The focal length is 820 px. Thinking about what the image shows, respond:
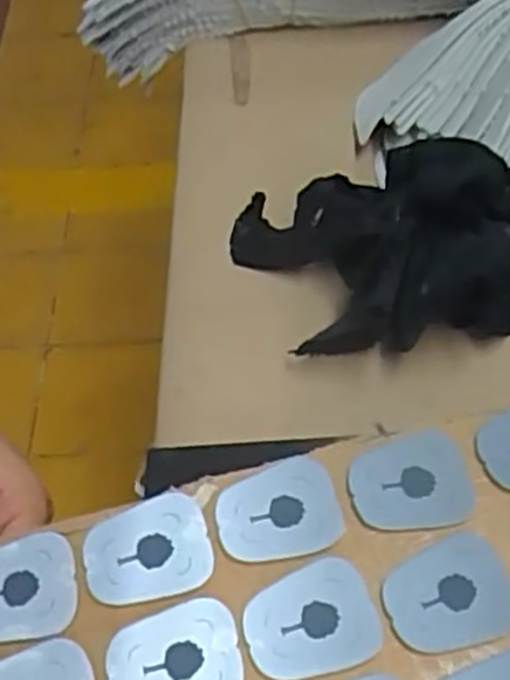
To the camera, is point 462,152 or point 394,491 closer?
point 394,491

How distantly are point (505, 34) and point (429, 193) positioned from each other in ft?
0.36

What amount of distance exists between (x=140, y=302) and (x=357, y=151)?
953mm

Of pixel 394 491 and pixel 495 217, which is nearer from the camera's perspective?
pixel 394 491

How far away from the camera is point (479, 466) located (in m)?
0.26

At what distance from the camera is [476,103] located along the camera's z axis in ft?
1.20

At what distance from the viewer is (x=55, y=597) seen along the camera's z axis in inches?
9.91

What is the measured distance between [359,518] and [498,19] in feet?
0.79

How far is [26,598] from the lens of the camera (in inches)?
9.99

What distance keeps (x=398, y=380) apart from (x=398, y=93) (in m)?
0.14

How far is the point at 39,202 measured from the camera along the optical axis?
61.51 inches

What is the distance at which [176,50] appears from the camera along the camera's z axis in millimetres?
471

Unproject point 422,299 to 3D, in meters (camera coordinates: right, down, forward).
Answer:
(0.061, -0.014, 0.298)

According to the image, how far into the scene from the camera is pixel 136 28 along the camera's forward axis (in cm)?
46.5

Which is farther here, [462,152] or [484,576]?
[462,152]

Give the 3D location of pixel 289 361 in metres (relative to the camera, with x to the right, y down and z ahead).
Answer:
(0.014, 0.009, 0.331)

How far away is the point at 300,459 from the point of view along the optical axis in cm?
27.1

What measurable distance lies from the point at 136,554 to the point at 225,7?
11.89 inches

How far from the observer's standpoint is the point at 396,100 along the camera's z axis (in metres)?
0.39

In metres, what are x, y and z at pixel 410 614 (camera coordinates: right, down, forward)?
(0.046, 0.081, 0.233)

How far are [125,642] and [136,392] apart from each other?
3.417 feet
